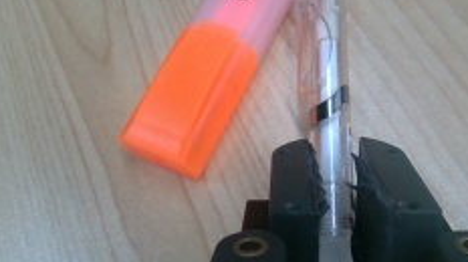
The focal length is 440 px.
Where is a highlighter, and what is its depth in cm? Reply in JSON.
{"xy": [178, 119], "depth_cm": 11.4}
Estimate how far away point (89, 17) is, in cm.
14.8
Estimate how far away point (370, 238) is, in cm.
8.0
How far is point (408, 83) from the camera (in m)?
0.131
